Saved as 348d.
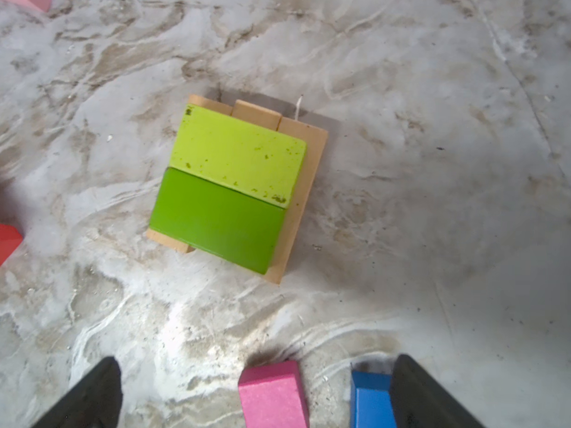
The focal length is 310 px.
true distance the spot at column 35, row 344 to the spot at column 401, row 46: 26 centimeters
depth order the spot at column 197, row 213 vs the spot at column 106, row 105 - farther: the spot at column 106, row 105
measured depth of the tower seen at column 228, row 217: 14 centimeters
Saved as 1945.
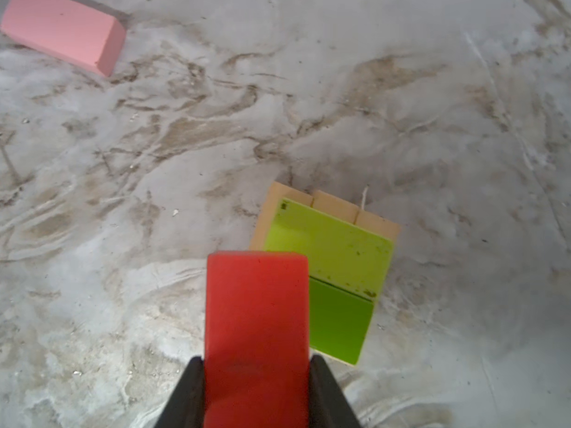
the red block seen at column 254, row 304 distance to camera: 9 centimeters
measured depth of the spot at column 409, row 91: 19 centimeters
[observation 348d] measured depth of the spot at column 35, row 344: 18 centimeters
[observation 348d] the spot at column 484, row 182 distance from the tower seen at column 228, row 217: 13 centimeters
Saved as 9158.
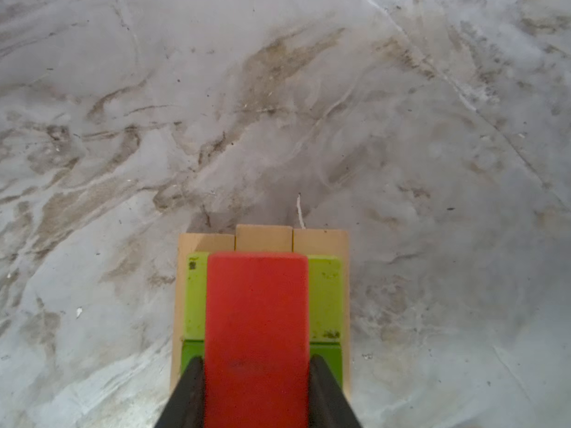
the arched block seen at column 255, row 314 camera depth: 9 centimeters
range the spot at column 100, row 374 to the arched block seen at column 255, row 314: 10 centimeters
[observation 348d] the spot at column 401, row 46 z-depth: 16 centimeters
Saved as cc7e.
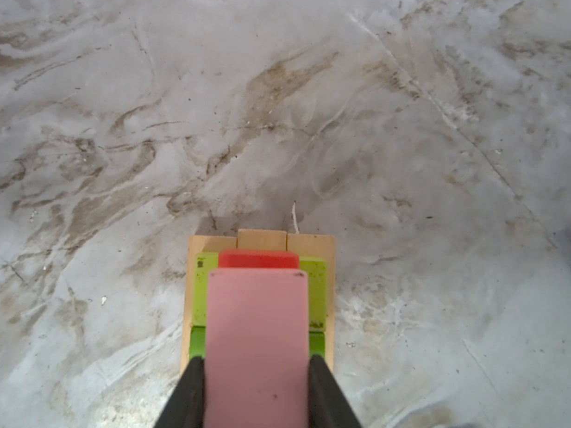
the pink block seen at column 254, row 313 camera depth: 9 centimeters
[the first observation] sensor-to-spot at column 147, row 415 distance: 18 centimeters
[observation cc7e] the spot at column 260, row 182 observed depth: 17 centimeters
